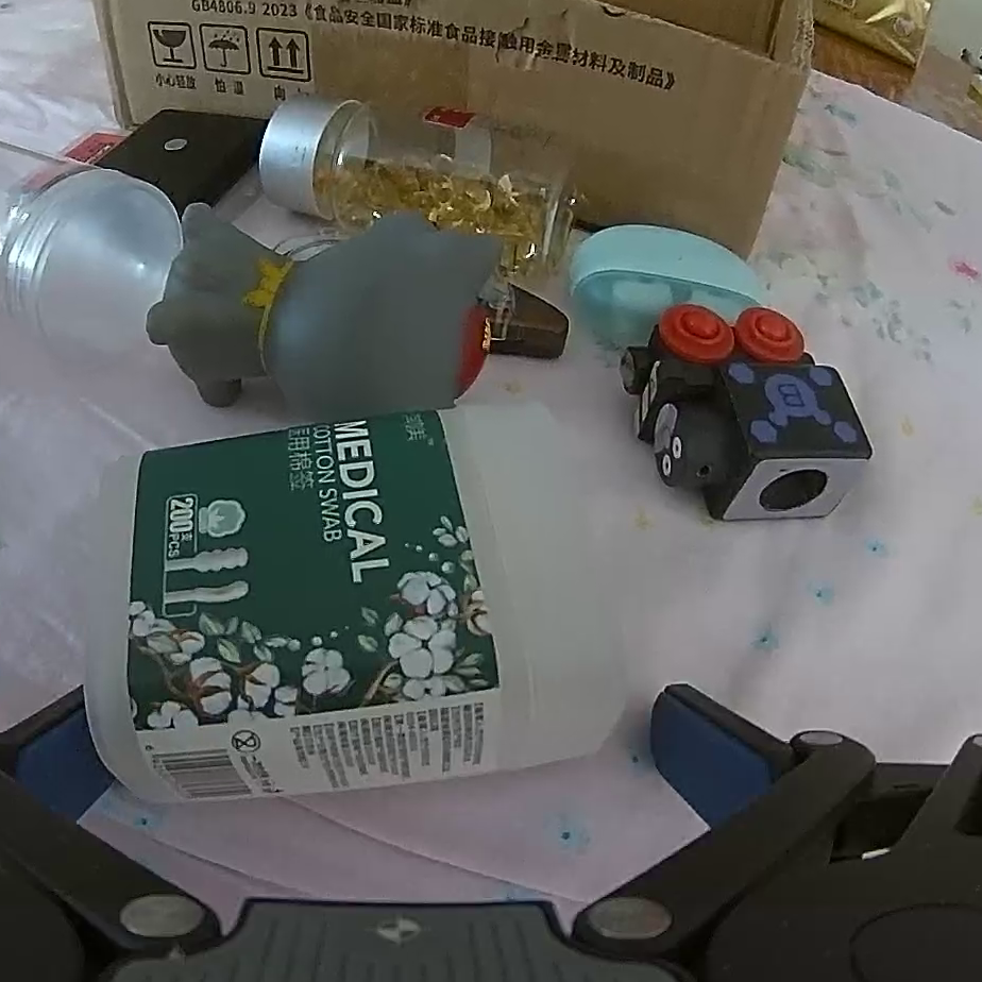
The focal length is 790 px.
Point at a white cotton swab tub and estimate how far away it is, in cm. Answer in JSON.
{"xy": [340, 593], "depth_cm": 11.9}
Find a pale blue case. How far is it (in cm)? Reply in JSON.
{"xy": [662, 285], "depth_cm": 20.3}
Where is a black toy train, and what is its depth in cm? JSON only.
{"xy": [743, 406], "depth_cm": 16.7}
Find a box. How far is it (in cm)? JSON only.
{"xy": [455, 20], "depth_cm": 20.4}
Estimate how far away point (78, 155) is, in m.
0.263
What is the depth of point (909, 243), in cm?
26.4
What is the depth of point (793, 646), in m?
0.160
